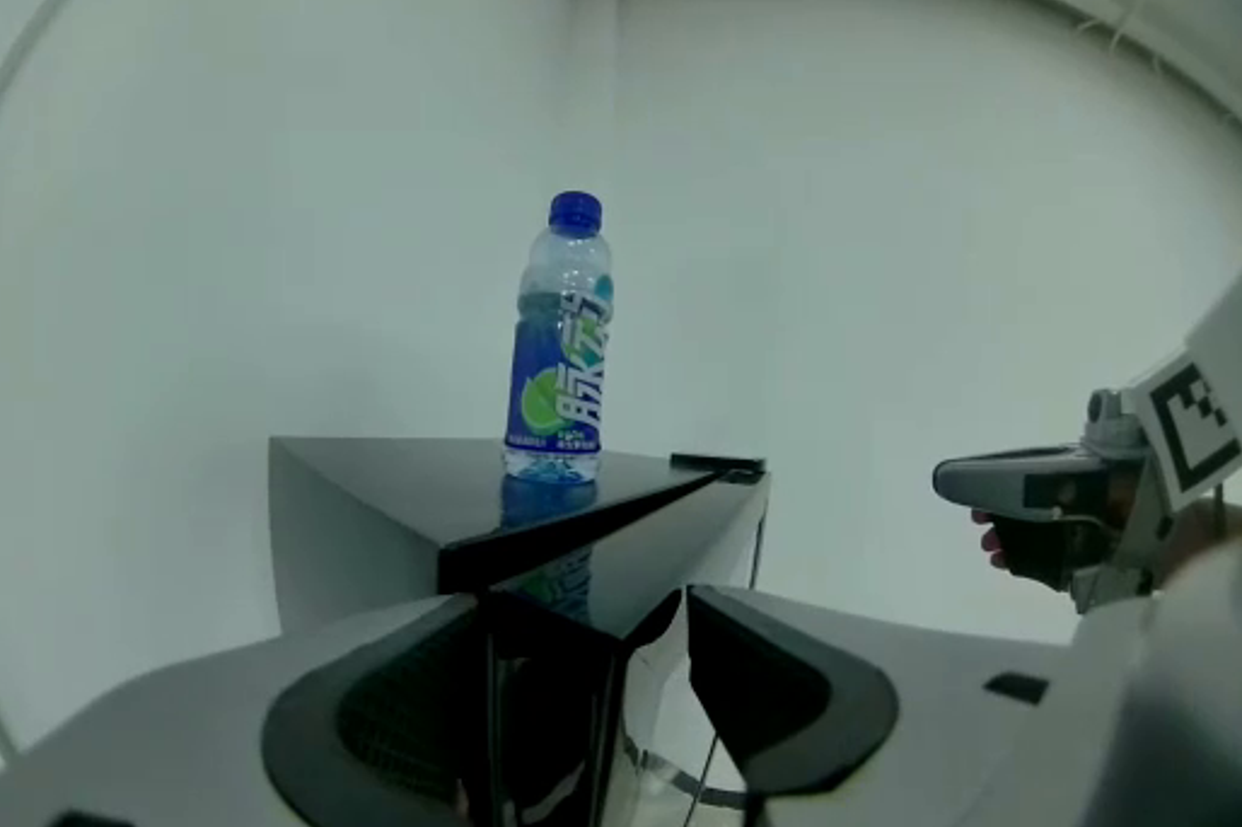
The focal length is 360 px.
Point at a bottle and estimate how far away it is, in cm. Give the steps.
Pixel: (566, 284)
Opposite edges: (516, 333), (605, 340)
Size in pixels = √((605 − 516)² + (340 − 333)²) = 89 px
True size ≈ 6.0 cm
Distance from the camera = focal length × true size ÷ size in pixels = 360 × 6.0 ÷ 89 = 24.3 cm
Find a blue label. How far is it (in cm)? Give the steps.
Pixel: (556, 368)
Opposite edges: (552, 450), (564, 296)
Size in pixels = √((564 − 552)² + (450 − 296)²) = 154 px
True size ≈ 10.0 cm
Distance from the camera = focal length × true size ÷ size in pixels = 360 × 10.0 ÷ 154 = 23.4 cm
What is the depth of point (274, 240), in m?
0.307
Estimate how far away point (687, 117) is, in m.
0.783
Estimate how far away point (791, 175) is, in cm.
69.5
